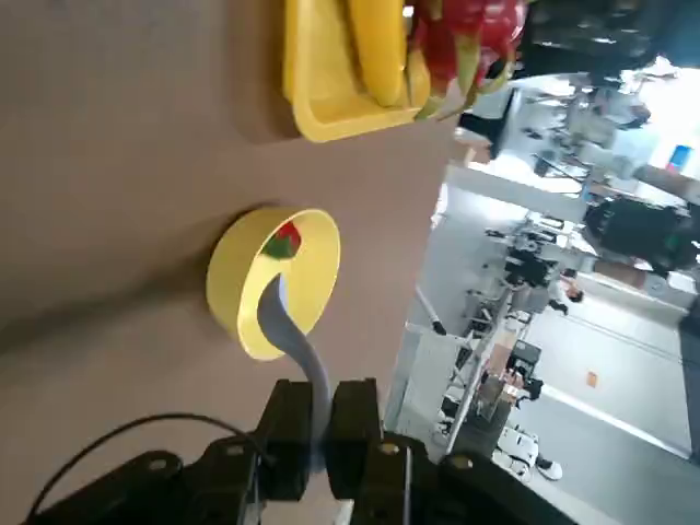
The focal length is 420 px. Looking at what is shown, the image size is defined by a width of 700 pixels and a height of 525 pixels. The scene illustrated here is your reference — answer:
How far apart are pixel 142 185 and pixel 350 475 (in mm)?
197

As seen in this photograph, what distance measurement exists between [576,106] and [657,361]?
13.022 ft

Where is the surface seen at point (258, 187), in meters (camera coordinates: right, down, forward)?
(-0.071, -0.059, 0.316)

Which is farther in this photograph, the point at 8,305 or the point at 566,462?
the point at 566,462

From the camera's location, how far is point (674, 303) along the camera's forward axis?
21.445 feet

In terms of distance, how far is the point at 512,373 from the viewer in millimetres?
2573

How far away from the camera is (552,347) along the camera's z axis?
20.449 feet

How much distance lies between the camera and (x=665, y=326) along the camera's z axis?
6524 millimetres

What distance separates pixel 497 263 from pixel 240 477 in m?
5.724

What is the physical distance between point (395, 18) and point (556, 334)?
22.726 feet

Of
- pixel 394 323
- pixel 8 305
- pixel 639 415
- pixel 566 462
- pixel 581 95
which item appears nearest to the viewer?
pixel 8 305

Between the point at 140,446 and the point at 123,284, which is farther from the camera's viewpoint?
the point at 140,446

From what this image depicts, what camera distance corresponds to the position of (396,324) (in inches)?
28.45

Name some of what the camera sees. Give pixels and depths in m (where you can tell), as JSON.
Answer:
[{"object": "yellow bowl", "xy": [224, 278], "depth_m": 0.281}, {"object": "spoon", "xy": [303, 348]}, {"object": "strawberry", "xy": [283, 241], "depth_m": 0.323}]

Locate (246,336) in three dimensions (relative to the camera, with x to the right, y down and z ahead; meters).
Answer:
(-0.080, 0.052, 0.319)

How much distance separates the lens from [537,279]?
213.23 inches

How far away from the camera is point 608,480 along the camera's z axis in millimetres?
4755

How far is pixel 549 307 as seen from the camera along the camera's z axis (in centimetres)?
690.1
